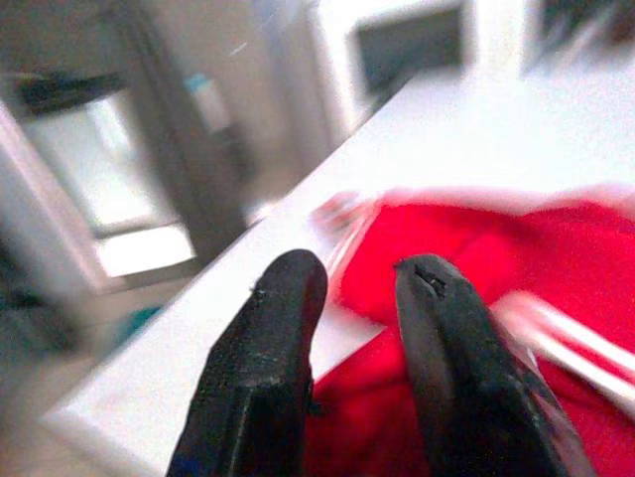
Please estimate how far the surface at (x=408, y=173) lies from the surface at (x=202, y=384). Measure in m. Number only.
0.35
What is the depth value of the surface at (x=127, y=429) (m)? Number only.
0.22
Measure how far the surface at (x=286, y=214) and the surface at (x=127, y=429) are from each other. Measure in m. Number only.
0.22
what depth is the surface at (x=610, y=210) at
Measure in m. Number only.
0.22
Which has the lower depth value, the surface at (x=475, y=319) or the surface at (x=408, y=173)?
surface at (x=475, y=319)
